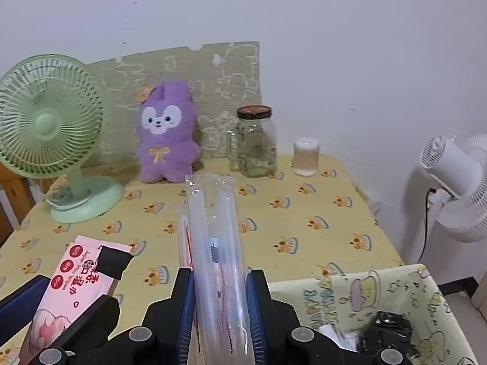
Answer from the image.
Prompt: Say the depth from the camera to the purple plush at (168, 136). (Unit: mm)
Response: 582mm

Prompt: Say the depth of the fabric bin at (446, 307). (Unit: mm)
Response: 177mm

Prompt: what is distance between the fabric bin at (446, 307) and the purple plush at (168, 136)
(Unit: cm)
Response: 54.8cm

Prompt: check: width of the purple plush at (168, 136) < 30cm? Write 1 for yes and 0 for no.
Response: 1

